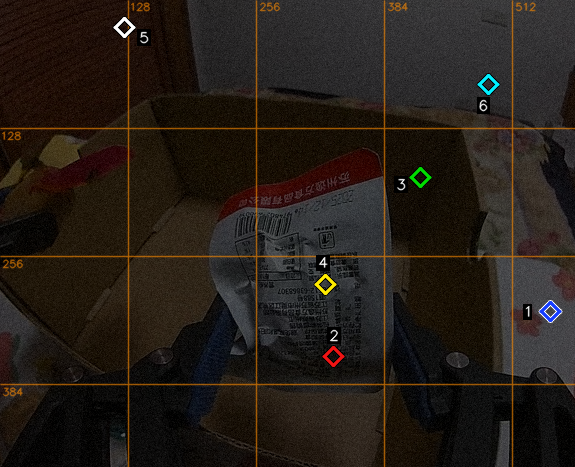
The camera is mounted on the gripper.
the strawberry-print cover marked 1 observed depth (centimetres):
21.4
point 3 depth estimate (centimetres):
25.1
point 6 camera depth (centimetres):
150.5
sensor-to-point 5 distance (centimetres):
79.1
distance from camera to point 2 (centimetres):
9.8
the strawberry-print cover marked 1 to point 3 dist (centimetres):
18.3
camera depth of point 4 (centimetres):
9.4
